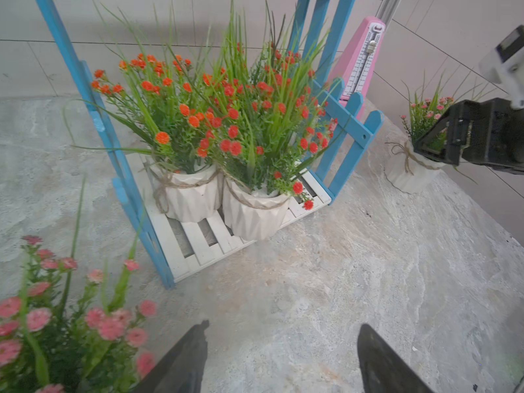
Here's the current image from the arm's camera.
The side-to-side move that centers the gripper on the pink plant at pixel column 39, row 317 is 12.1 cm left.
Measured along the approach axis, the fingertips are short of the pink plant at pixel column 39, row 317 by 1.0 cm.
